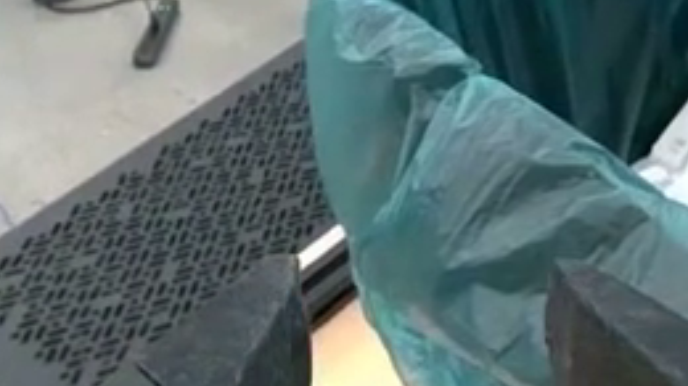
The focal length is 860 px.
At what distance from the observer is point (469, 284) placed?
0.164 meters

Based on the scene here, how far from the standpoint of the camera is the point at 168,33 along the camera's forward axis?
205.8 cm

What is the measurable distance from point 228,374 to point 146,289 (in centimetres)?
64.6

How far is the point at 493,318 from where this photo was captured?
0.161 metres

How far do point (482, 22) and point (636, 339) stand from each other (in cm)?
17.0

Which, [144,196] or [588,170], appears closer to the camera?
[588,170]

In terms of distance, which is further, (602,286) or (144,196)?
(144,196)

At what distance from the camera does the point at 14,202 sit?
5.345 ft

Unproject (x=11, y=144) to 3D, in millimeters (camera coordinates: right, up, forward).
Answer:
(-679, 101, 1758)

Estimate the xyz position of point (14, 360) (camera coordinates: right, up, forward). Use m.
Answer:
(-0.247, -0.126, 0.651)

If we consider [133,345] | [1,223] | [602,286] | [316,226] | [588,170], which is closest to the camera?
[602,286]

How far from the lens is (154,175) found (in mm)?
807

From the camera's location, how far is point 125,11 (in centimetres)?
214.2

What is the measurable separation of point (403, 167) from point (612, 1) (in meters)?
0.137

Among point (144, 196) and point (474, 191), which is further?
point (144, 196)

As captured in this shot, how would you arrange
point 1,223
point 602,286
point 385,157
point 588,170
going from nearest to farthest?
point 602,286 → point 588,170 → point 385,157 → point 1,223

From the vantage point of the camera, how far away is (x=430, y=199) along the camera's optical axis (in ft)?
0.544

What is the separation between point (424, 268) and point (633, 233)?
42 millimetres

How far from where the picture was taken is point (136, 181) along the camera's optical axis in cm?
80.1

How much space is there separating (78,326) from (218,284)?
113 millimetres

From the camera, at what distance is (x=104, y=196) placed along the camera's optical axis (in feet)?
2.579

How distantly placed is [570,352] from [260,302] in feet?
0.116

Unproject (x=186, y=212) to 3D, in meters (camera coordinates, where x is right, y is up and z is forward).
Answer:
(-0.140, -0.017, 0.767)
